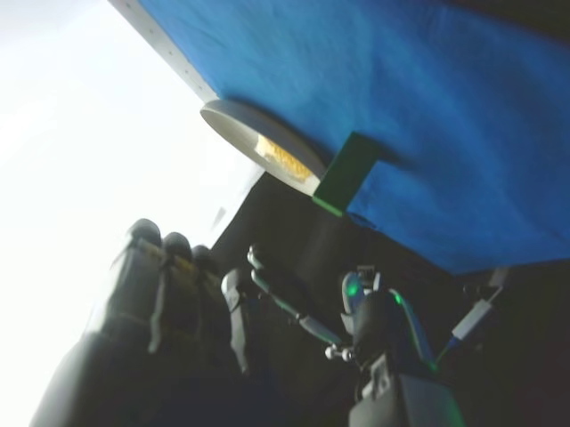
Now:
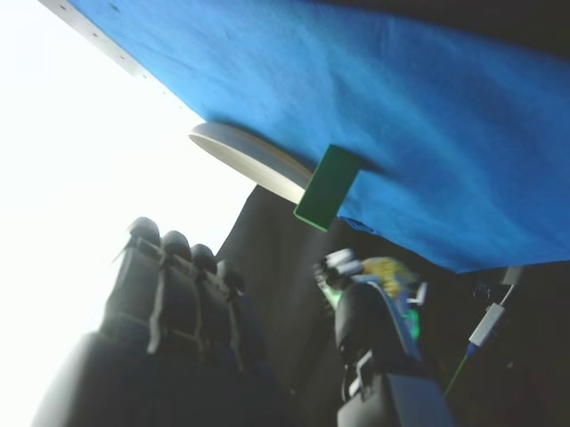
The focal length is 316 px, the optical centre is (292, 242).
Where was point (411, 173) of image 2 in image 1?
[429, 164]
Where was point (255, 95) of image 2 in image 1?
[285, 76]
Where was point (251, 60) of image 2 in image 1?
[292, 39]
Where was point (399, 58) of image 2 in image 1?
[443, 45]
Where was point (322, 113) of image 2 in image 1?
[352, 98]
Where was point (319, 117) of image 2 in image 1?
[347, 102]
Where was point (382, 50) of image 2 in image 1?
[428, 36]
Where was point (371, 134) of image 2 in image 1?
[397, 122]
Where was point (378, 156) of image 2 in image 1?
[400, 144]
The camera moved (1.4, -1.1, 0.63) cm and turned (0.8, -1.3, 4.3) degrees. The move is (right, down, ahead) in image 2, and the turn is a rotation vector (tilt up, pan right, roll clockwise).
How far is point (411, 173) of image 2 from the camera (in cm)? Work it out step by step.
Match in image 1: (429, 164)
Lens distortion: small
Without the rotation = (429, 164) rotated by (-0.8, 1.3, -4.3) degrees = (431, 158)
Parallax in x = 431 − 411 = 20 px
Pixels from centre = 431 − 292 = 139 px
Depth = (focal length × move right − pixels from centre × move ahead) ÷ parallax = (316 × 1.4 − 139 × 0.63) ÷ 20 = (442.4 − 87.57) ÷ 20 = 354.83 ÷ 20 = 17.7 cm
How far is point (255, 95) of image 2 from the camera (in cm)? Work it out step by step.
Match in image 1: (285, 76)
Lens distortion: small
Without the rotation = (285, 76) rotated by (-0.8, 1.3, -4.3) degrees = (280, 82)
Parallax in x = 280 − 255 = 25 px
Pixels from centre = 280 − 292 = -12 px
Depth = (focal length × move right − pixels from centre × move ahead) ÷ parallax = (316 × 1.4 − (-12) × 0.63) ÷ 25 = (442.4 − (-7.56)) ÷ 25 = 449.96 ÷ 25 = 18.0 cm
